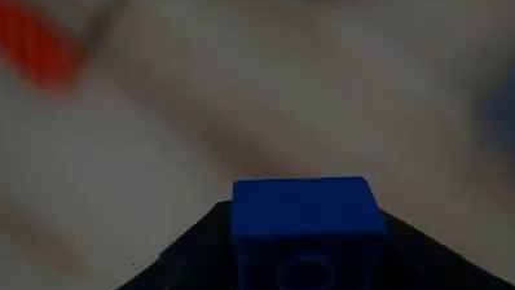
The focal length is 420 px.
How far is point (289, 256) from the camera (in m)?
0.08
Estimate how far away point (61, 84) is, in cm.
29.0
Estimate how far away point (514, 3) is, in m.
0.29
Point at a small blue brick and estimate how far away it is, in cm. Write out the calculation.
Position in the image: (306, 224)
Endpoints: (234, 258), (379, 252)
Size in the image = √((379 - 234)² + (258 - 252)²) = 145 px
True size ≈ 3.0 cm
Distance from the camera = focal length × true size / size in the image = 420 × 3.0 / 145 = 8.7 cm
